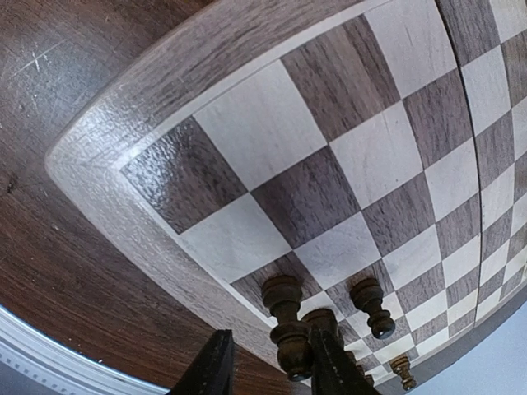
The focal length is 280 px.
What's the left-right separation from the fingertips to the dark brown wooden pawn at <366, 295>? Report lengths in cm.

I'd say 4.3 cm to the right.

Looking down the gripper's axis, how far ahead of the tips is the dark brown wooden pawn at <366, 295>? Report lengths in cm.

2.4 cm along the approach axis.

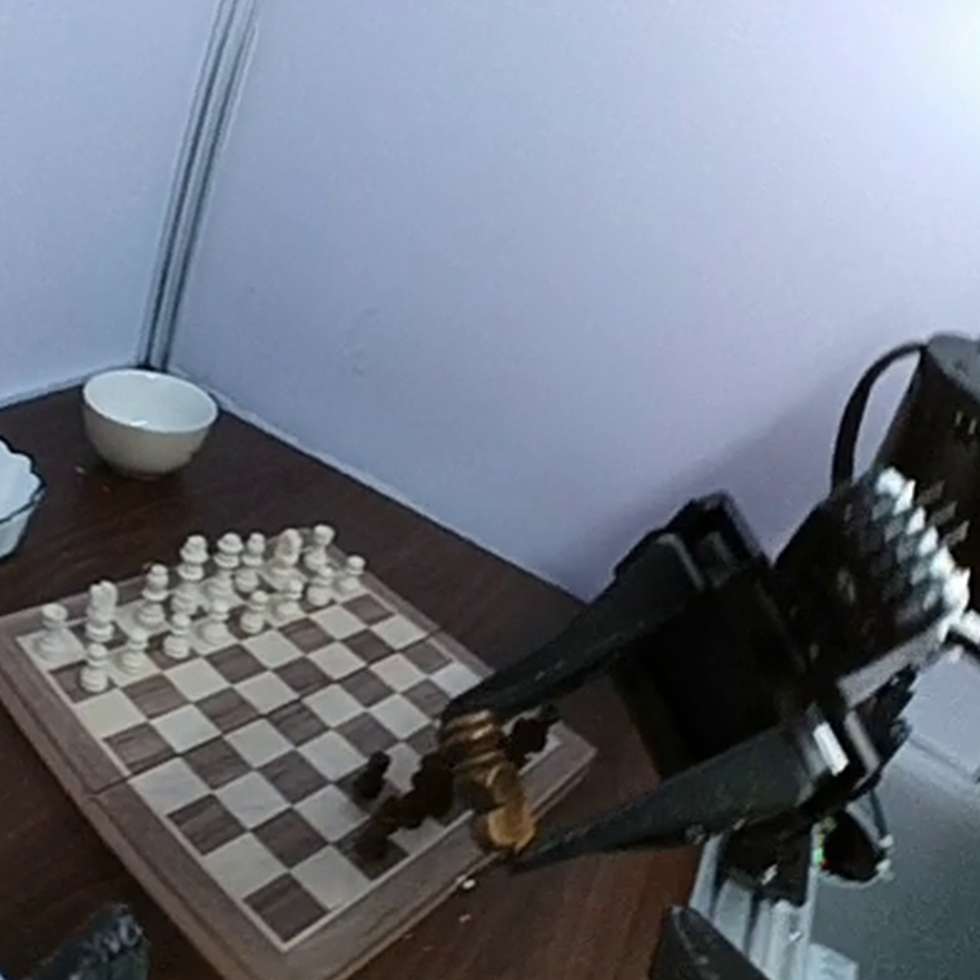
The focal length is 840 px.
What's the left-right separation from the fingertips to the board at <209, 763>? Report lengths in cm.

I'd say 10.1 cm to the left.

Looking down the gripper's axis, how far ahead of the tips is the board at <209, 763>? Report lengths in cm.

27.4 cm along the approach axis.

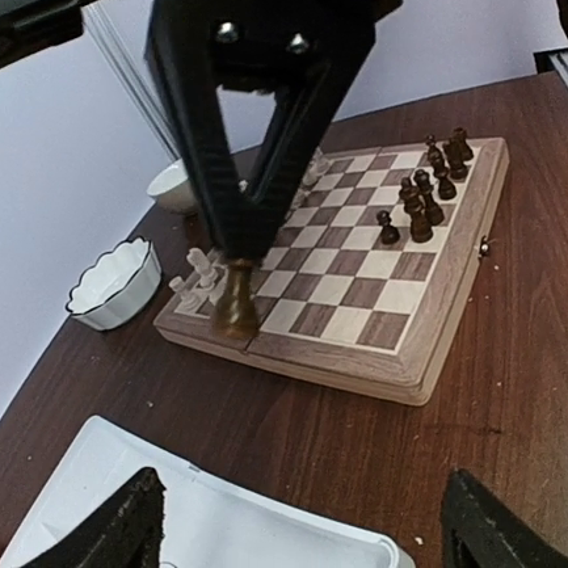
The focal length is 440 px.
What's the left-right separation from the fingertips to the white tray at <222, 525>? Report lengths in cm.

I'd say 5.3 cm to the left.

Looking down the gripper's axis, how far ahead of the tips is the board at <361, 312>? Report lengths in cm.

20.9 cm along the approach axis.

